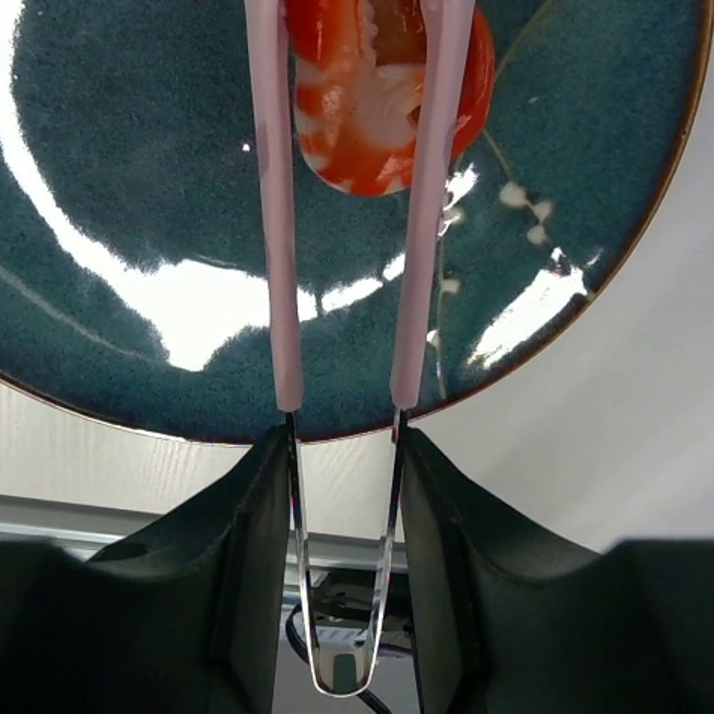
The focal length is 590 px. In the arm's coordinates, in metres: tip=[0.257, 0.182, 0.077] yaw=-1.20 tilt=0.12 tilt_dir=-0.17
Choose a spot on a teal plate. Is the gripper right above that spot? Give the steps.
Teal plate: at (63, 184)
Where the gripper would land: (334, 291)
Error right in the picture ≈ -0.073 m
Error up in the picture ≈ 0.041 m
Picture right, in the arm's axes = (cos(yaw), sin(yaw)) = (cos(-1.20), sin(-1.20)) = (0.362, -0.932)
Picture up, in the arm's axes = (-sin(yaw), cos(yaw)) = (0.932, 0.362)
Move = error right × picture right + error up × picture up = -0.073 × (0.362, -0.932) + 0.041 × (0.932, 0.362) = (0.012, 0.083) m
New position = tip + move = (0.257, 0.182) + (0.012, 0.083) = (0.269, 0.265) m
Length of the move = √(0.012² + 0.083²) = 0.084 m
Lined up (within 0.02 m)? 0.084 ≥ 0.02, so no
